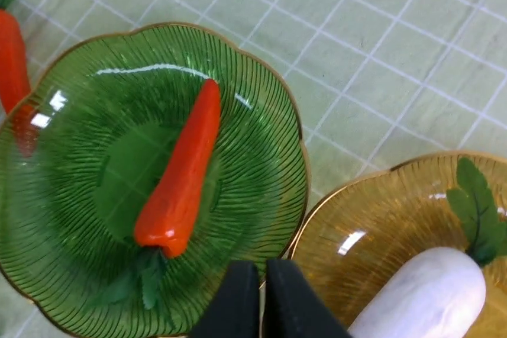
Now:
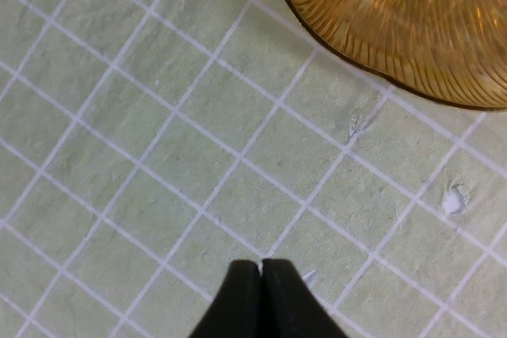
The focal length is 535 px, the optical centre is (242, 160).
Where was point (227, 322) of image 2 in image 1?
on the gripper
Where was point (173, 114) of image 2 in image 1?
out of view
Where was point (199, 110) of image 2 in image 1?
out of view
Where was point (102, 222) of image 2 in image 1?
out of view
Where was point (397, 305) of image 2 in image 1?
out of view
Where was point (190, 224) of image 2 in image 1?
out of view
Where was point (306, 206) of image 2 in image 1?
out of view
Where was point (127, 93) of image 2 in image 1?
out of view
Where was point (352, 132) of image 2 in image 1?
out of view
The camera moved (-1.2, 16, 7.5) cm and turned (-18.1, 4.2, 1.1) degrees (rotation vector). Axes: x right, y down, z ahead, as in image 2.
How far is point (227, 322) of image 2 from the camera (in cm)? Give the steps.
Same point in image 1: it moves with the camera, so can't triangulate
Estimated depth ≈ 8.7 cm
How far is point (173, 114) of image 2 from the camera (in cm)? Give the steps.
Same point in image 1: out of view, so can't triangulate
Estimated depth ≈ 32.4 cm
